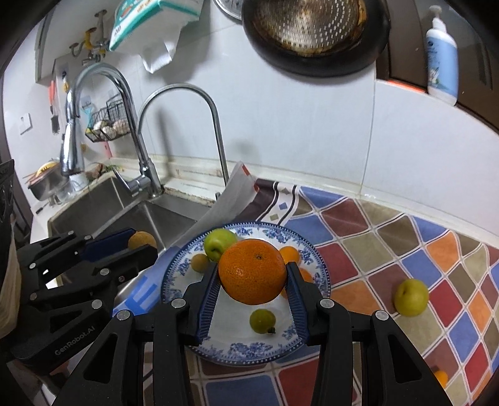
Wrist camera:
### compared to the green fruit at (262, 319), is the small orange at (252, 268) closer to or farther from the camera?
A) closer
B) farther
A

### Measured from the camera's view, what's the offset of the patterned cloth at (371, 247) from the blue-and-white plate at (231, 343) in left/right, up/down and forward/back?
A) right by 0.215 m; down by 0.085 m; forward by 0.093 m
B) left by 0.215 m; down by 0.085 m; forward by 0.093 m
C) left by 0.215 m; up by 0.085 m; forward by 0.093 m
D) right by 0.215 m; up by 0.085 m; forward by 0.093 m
D

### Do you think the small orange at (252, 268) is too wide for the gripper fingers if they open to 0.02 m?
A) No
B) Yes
B

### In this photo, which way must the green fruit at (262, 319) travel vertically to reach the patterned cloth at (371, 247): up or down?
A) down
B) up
B

